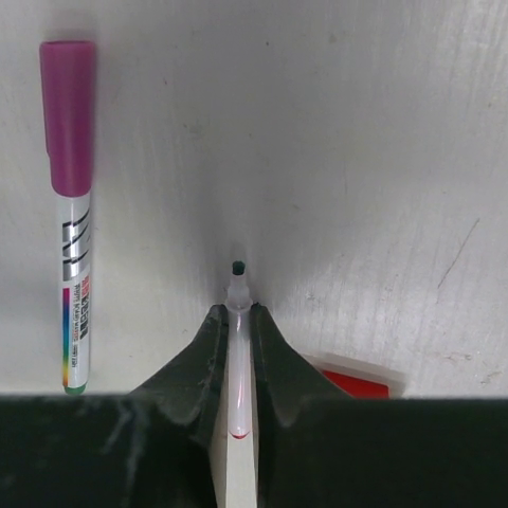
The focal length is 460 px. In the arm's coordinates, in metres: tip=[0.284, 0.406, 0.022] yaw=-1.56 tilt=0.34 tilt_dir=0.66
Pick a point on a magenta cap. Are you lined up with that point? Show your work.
Magenta cap: pixel (66, 55)
Where the gripper would land: (243, 308)
Gap right in the picture ≈ -0.038 m
Gap up in the picture ≈ 0.078 m
Picture right, in the arm's axes = (cos(yaw), sin(yaw)) = (cos(-1.56), sin(-1.56)) = (0.011, -1.000)
Picture up, in the arm's axes = (-sin(yaw), cos(yaw)) = (1.000, 0.011)
Move = gap right * picture right + gap up * picture up = -0.038 * (0.011, -1.000) + 0.078 * (1.000, 0.011) = (0.078, 0.039) m
Target = tip + move = (0.284, 0.406) + (0.078, 0.039) = (0.362, 0.445) m
Length of the move = sqrt(0.078^2 + 0.039^2) = 0.087 m
Lined up (within 0.02 m)? 0.087 >= 0.02, so no
